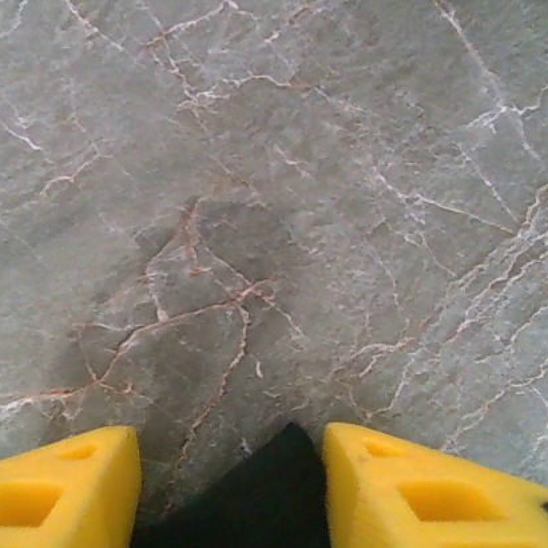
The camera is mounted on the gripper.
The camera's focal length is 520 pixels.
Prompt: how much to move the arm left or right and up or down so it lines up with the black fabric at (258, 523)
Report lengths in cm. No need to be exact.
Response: Getting the TCP in line with the black fabric at (258, 523) takes 1 cm right and 1 cm down.

